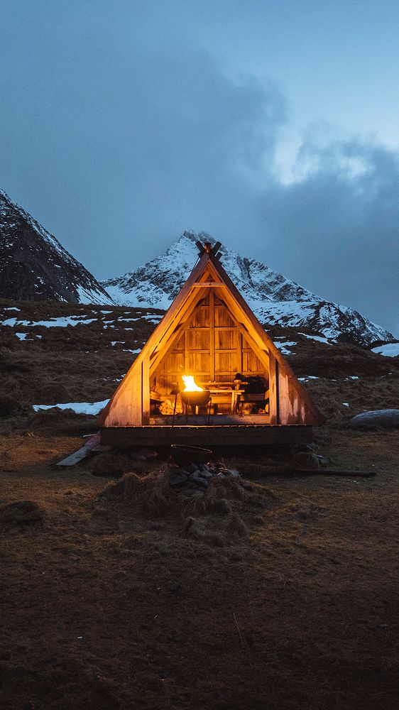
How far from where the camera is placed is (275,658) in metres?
2.83

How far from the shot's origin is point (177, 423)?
8984 millimetres

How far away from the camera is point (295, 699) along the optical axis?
98.4 inches

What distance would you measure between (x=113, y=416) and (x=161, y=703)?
604cm

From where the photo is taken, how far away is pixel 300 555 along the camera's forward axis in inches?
171

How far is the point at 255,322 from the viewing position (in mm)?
8789

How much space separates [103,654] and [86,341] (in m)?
26.1

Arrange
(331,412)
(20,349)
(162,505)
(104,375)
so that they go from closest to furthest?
1. (162,505)
2. (331,412)
3. (104,375)
4. (20,349)

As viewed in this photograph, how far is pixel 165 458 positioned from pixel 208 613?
515 centimetres

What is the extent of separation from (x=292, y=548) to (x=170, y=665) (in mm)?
1976

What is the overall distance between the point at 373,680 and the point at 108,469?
557cm

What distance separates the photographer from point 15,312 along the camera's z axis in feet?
110

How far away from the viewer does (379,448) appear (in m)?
9.17

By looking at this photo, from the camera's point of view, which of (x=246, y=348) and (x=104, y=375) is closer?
(x=246, y=348)

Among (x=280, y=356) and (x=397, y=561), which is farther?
(x=280, y=356)

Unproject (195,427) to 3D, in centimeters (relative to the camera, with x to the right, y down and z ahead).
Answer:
(-7, 123, 821)

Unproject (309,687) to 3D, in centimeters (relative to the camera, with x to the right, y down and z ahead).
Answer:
(59, 179, 259)

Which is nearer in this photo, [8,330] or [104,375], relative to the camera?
[104,375]

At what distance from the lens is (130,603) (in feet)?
11.5

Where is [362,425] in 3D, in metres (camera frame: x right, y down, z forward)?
(3.86, 1.67, 11.39)

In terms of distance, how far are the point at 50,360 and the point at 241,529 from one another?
59.0 ft

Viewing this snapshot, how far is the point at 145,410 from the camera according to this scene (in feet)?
28.2

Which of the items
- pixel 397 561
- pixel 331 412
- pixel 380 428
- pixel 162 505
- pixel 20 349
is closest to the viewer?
pixel 397 561
